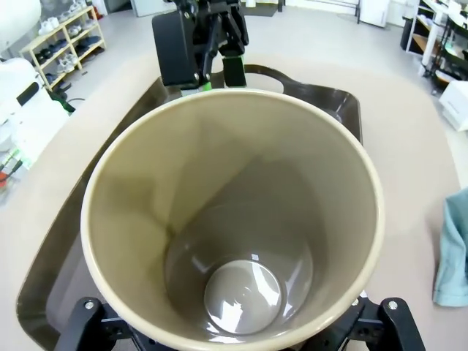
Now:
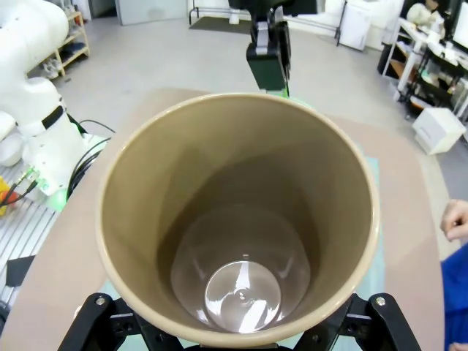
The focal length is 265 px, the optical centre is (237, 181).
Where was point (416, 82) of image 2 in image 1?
[440, 55]
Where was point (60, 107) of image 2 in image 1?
[35, 84]
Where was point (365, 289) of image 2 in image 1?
hidden
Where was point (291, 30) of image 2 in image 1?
[310, 10]
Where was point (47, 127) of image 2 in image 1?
[22, 104]
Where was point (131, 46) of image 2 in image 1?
[147, 35]
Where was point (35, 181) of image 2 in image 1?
[20, 161]
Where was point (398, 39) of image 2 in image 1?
[419, 13]
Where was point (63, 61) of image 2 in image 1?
[79, 55]
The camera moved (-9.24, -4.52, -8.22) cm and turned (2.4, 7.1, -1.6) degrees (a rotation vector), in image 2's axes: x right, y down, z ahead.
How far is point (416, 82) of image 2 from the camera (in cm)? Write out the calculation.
In image 1: (440, 55)
Lens distortion: too large to triangulate
Depth by eye ≈ 192.9 cm
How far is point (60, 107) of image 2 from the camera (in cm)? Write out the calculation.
In image 1: (35, 84)
Lens distortion: too large to triangulate
Depth by eye ≈ 43.8 cm
